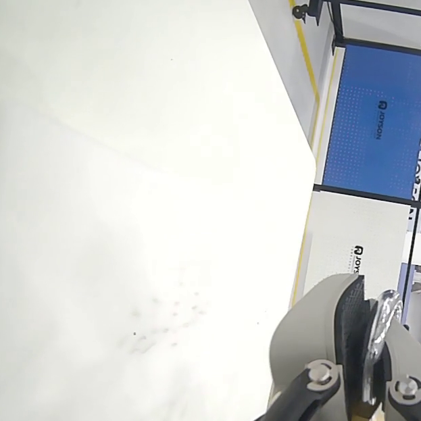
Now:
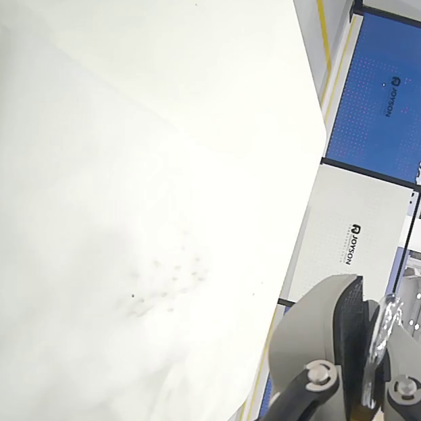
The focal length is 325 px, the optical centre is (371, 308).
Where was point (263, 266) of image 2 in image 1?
[265, 295]
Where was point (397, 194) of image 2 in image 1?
[396, 212]
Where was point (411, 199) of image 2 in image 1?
[410, 215]
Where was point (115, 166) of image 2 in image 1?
[108, 214]
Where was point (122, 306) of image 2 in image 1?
[125, 344]
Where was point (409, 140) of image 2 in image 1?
[401, 158]
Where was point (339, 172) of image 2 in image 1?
[336, 197]
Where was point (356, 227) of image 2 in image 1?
[358, 248]
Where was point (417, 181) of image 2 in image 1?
[414, 197]
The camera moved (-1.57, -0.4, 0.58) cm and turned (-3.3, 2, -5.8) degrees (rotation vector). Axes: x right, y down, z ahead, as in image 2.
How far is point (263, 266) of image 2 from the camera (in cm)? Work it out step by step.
Match in image 1: (265, 295)
Lens distortion: small
With the camera's turn undone = (265, 295) rotated by (3.3, -2, 5.8) degrees = (255, 265)
Parallax in x = 255 − 263 = -8 px, too small to triangulate
Depth by eye ≈ 51.5 cm
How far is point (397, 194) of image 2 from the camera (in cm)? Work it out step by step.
Match in image 1: (396, 212)
Lens distortion: small
With the camera's turn undone = (396, 212) rotated by (3.3, -2, 5.8) degrees = (396, 194)
Parallax in x = 396 − 397 = -1 px, too small to triangulate
Depth by eye ≈ 303.8 cm
